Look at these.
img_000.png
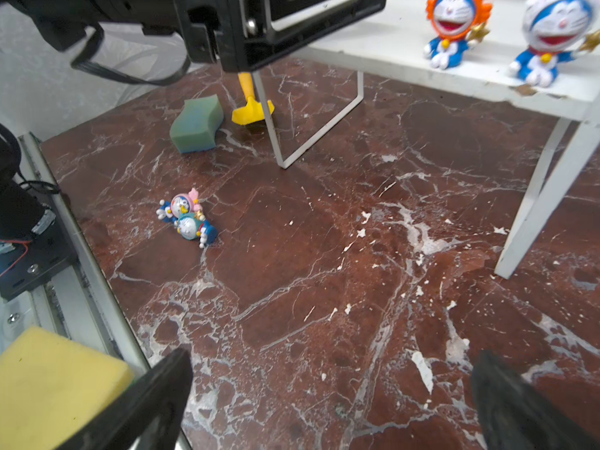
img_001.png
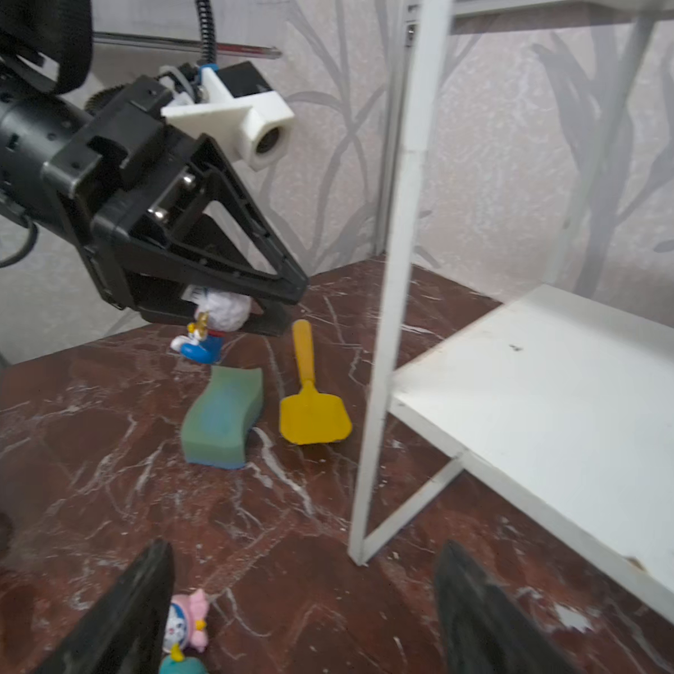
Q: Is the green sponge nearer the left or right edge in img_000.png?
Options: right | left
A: left
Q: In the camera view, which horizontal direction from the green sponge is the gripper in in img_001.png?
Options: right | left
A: right
